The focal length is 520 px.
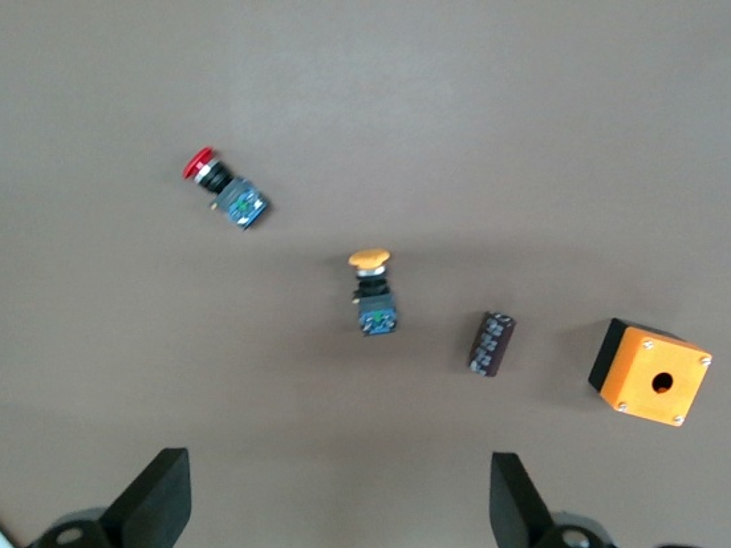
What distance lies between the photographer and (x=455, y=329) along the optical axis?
1.750 feet

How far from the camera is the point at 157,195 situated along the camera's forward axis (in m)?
0.504

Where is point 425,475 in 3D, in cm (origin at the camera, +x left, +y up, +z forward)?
(-6.7, -22.7, 57.2)

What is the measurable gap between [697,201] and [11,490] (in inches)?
31.39

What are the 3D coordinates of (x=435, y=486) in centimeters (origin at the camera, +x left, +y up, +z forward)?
(-8.0, -24.0, 57.5)

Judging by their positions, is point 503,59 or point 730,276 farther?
point 730,276

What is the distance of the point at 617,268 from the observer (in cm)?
51.8

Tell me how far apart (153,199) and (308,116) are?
17.2 cm

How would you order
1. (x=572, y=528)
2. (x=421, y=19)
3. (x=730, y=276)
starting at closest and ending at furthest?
1. (x=572, y=528)
2. (x=421, y=19)
3. (x=730, y=276)

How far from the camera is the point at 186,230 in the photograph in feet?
1.678

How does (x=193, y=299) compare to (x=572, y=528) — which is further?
(x=193, y=299)

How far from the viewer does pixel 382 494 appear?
57.7cm

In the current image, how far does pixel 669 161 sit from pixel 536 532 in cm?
49.2

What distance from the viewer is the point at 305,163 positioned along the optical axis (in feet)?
1.628

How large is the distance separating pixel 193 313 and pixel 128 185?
141 millimetres

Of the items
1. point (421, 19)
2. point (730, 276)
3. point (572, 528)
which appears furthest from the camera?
point (730, 276)

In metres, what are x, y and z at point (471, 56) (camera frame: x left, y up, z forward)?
(-0.099, 0.202, 0.474)

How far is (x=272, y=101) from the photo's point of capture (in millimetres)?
484

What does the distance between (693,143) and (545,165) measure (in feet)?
0.479

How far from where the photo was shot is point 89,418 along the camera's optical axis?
0.558 m

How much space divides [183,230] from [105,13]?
0.205 m

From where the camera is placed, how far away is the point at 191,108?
486mm

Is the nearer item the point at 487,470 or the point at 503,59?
the point at 503,59
